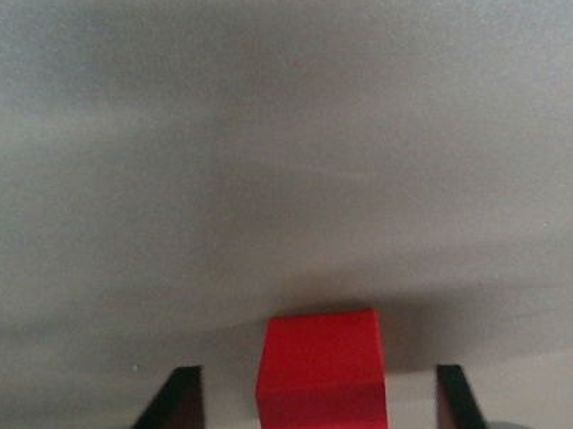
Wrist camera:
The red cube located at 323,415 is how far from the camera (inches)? About 6 inches.
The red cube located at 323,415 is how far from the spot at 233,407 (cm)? roughly 5 centimeters
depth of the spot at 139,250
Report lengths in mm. About 173 millimeters from the camera.
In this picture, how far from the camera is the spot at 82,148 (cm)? The camera is 16 centimeters from the spot at 82,148.
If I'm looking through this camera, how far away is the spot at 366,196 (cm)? The spot at 366,196 sits about 16 centimeters away.
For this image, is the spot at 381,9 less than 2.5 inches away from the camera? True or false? false
